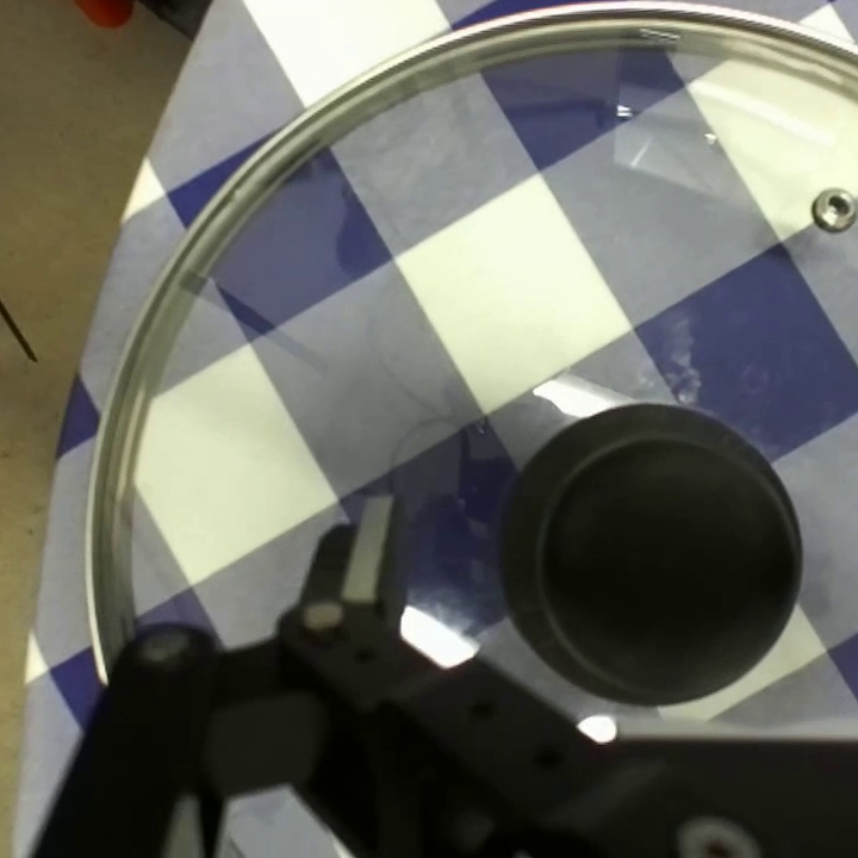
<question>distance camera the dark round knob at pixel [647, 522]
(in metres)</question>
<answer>0.156 metres</answer>
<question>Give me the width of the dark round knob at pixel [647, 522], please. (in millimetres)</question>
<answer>54 millimetres</answer>
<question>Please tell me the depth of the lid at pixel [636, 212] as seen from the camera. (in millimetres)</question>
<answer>208 millimetres</answer>
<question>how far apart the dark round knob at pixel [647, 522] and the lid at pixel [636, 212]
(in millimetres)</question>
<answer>86 millimetres</answer>
